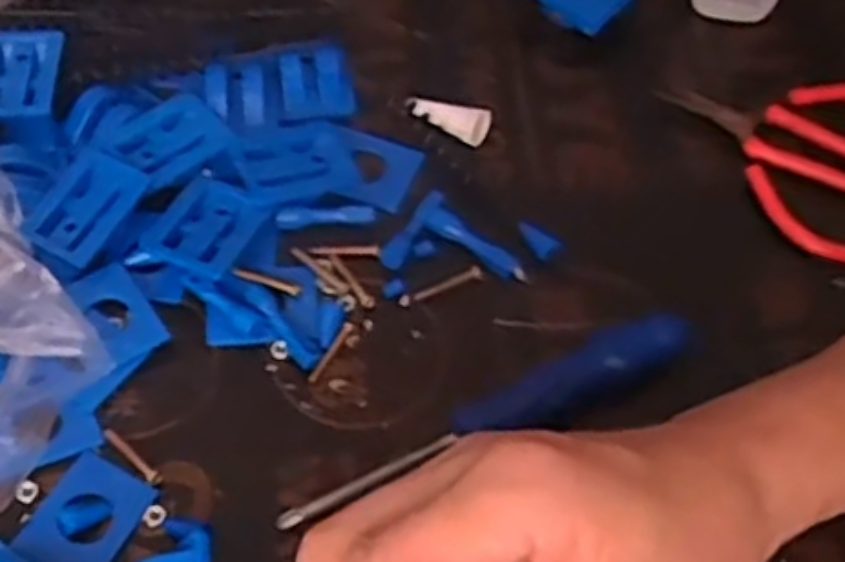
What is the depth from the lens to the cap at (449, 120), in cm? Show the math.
Opposite edges: (406, 108), (493, 122)
Actual size across the line of sight ≈ 3.6 cm
Apparent size = √((493 − 406)² + (122 − 108)²) = 88 px
Focal length ≈ 1080 px
Distance = focal length × actual size / apparent size = 1080 × 3.6 / 88 = 44.2 cm
